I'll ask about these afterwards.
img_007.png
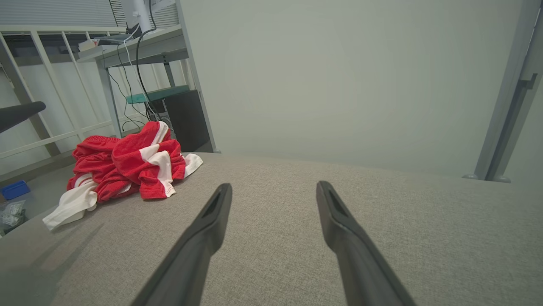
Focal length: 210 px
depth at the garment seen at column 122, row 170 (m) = 0.369
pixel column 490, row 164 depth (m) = 0.540
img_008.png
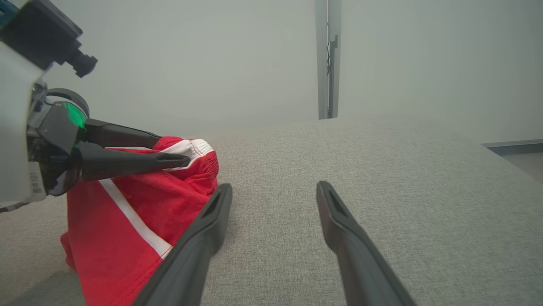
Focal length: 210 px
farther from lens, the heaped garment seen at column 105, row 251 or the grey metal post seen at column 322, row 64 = grey metal post
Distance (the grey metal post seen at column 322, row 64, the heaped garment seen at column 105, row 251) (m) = 0.702
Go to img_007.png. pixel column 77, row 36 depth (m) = 1.905
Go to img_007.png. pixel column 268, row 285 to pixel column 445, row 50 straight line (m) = 0.640
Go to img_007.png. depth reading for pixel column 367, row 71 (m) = 0.578
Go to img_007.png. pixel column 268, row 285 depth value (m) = 0.202
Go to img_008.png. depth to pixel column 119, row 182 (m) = 0.178
